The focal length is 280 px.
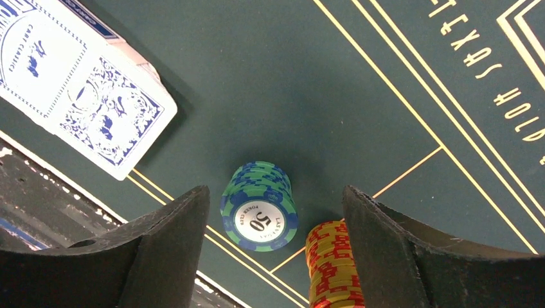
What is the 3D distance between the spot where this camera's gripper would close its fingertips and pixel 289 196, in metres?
0.011

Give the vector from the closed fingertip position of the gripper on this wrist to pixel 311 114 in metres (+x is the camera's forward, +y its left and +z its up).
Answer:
(0.014, -0.021, 0.051)

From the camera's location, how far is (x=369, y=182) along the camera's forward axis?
178mm

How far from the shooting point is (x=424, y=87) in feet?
0.498

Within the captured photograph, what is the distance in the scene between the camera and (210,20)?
0.476 feet

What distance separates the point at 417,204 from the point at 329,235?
6.2 centimetres

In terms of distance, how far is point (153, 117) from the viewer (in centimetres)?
15.0

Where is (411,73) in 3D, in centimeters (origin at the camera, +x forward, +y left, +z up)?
(14.9, -7.2, 4.5)

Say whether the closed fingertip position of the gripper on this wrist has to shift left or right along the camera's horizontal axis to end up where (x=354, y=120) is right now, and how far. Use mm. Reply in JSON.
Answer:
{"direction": "right", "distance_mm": 46}

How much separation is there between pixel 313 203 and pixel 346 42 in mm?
101

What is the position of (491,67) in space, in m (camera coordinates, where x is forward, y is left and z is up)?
(0.145, -0.113, 0.048)

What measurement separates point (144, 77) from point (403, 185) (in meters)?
0.163

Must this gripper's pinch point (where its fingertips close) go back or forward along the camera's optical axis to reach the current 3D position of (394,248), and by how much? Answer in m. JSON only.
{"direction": "back", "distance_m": 0.065}

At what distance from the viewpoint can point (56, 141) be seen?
0.593 feet

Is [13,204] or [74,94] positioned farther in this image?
[13,204]

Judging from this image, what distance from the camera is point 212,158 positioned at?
17.8 centimetres

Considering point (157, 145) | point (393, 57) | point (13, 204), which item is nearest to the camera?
point (393, 57)

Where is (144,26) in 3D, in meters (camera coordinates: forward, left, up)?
(0.149, 0.072, 0.071)

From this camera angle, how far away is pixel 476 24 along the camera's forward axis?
5.42 inches

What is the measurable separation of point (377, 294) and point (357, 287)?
0.045 meters

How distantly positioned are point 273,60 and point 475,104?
0.376 ft

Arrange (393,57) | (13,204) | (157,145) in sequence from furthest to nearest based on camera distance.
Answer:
1. (13,204)
2. (157,145)
3. (393,57)

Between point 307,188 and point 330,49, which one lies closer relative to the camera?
point 330,49

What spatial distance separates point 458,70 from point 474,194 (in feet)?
0.268

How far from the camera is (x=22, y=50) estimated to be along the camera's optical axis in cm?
13.9

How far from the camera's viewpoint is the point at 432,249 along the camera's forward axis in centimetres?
6.8

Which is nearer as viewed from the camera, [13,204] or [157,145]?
[157,145]
